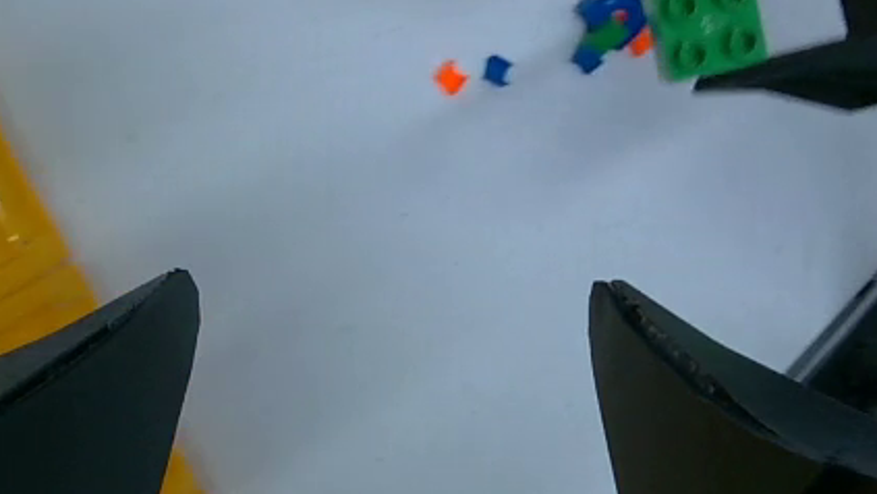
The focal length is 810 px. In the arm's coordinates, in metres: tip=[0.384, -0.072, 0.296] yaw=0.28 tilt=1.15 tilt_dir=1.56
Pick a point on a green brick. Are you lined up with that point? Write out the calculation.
Green brick: pixel (708, 15)
Spot straight below the gripper: (89, 321)
Error right in the image ≈ 0.127 m
Error up in the image ≈ 0.092 m
Image right, in the arm's axes = (cos(yaw), sin(yaw)) = (cos(0.28), sin(0.28)) = (0.961, 0.276)
Image up, in the arm's axes = (-sin(yaw), cos(yaw)) = (-0.276, 0.961)
Move = error right × image right + error up × image up = 0.127 × (0.961, 0.276) + 0.092 × (-0.276, 0.961) = (0.097, 0.123) m
New position = tip + move = (0.384, -0.072) + (0.097, 0.123) = (0.481, 0.051) m
Length of the move = √(0.097² + 0.123²) = 0.157 m
Lined up (within 0.02 m)? 0.157 ≥ 0.02, so no
